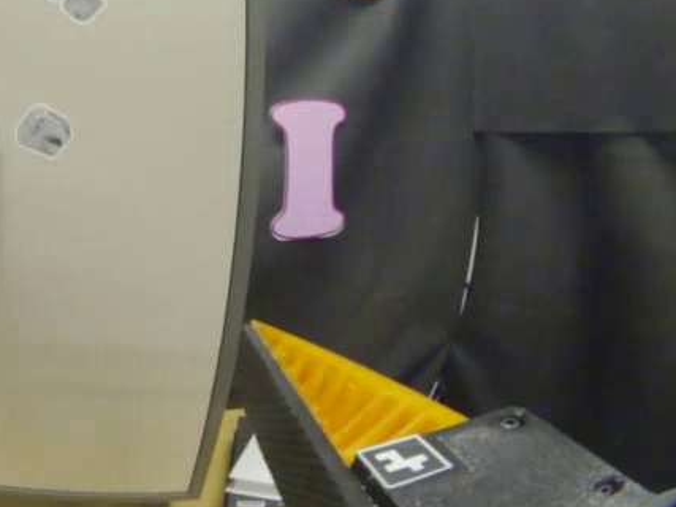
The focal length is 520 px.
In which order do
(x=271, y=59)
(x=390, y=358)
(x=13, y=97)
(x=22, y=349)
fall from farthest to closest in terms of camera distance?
(x=390, y=358)
(x=271, y=59)
(x=22, y=349)
(x=13, y=97)

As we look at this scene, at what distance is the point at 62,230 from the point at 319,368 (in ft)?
1.061

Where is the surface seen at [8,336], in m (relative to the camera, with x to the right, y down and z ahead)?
(-0.280, 0.099, 0.385)

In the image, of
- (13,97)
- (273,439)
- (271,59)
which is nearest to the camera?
(273,439)

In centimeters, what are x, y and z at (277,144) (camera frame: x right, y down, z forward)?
(-11.5, -23.8, 97.6)

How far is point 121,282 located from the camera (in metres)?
0.410

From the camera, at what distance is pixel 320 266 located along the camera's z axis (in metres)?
1.114

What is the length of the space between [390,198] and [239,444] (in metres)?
0.655

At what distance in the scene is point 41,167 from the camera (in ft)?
1.141

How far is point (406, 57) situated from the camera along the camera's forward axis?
1086mm

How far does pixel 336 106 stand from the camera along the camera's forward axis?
1.013m

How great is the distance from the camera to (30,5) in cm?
30.1

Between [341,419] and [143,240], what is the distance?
337mm

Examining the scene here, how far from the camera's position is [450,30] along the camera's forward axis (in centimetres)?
111.6

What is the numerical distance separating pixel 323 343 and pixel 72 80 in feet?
3.141

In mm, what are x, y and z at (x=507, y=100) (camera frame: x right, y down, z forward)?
(420, -351, 1106)

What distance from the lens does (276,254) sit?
1.053 m

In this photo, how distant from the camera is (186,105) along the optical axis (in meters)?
0.381

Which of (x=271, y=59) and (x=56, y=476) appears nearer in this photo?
(x=56, y=476)

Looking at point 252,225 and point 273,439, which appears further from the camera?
point 252,225

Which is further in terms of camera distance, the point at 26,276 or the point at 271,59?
the point at 271,59

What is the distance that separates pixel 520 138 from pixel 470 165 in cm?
15.3

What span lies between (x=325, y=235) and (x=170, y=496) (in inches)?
26.65
